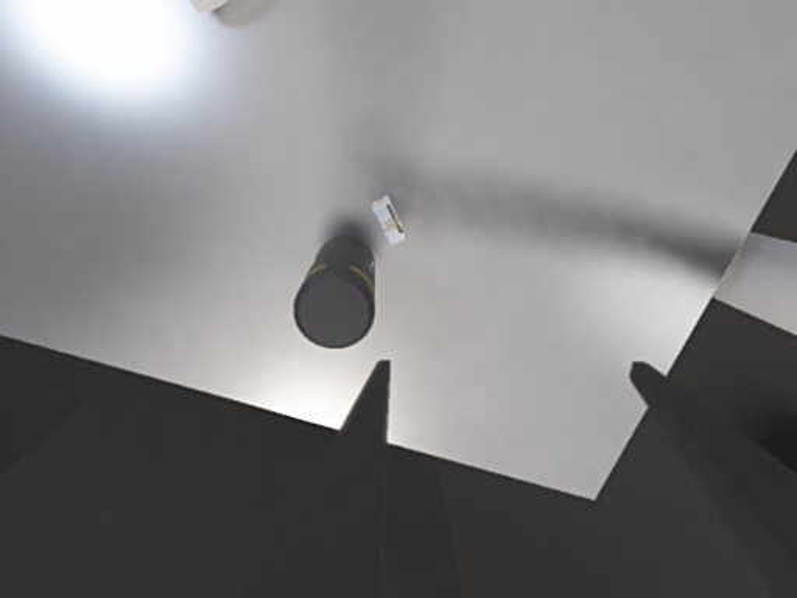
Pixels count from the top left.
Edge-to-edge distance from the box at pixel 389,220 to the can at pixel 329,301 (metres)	0.021
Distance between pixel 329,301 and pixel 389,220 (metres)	0.098
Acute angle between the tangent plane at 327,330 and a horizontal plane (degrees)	0
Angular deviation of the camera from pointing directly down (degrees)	18
